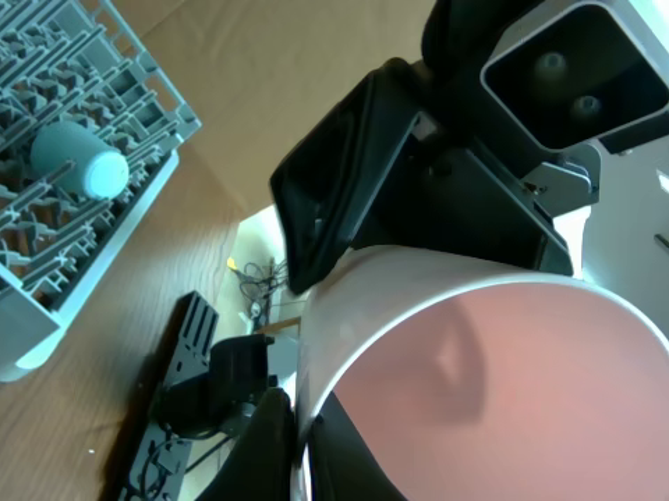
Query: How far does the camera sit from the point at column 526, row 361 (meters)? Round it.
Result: 0.14 m
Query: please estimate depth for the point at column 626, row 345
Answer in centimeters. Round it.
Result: 10 cm
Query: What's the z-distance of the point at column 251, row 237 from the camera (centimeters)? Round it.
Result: 303 cm
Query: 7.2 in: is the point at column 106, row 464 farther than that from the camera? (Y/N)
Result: Y
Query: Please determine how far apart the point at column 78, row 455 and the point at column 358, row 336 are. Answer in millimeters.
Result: 449 mm
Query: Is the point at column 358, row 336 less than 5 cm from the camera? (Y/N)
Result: N
